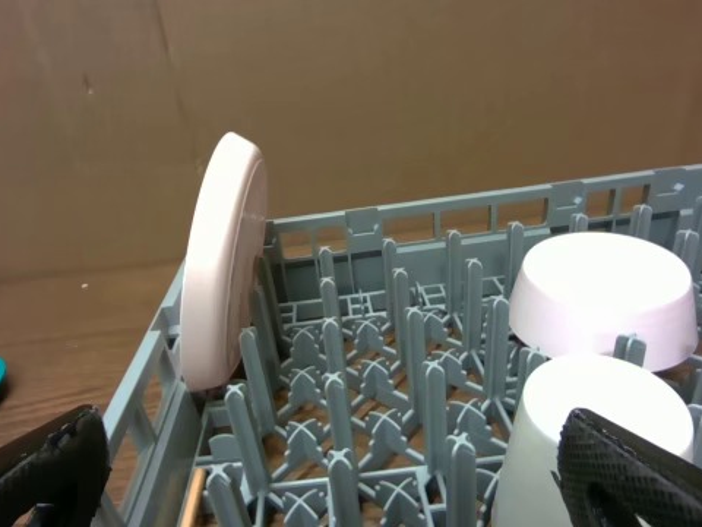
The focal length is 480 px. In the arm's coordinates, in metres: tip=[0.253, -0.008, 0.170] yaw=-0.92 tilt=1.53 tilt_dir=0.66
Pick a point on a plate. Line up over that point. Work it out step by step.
Plate: at (224, 264)
Where the gripper would land: below the picture
Error right in the picture ≈ -0.066 m
Error up in the picture ≈ 0.163 m
Picture right, in the arm's axes = (cos(yaw), sin(yaw)) = (cos(-0.92), sin(-0.92)) = (0.606, -0.796)
Picture up, in the arm's axes = (-sin(yaw), cos(yaw)) = (0.796, 0.606)
Move = error right * picture right + error up * picture up = -0.066 * (0.606, -0.796) + 0.163 * (0.796, 0.606) = (0.090, 0.151) m
New position = tip + move = (0.253, -0.008) + (0.090, 0.151) = (0.343, 0.143) m
Length of the move = sqrt(0.090^2 + 0.151^2) = 0.176 m
Already lined up (within 0.02 m)? 0.176 >= 0.02, so no
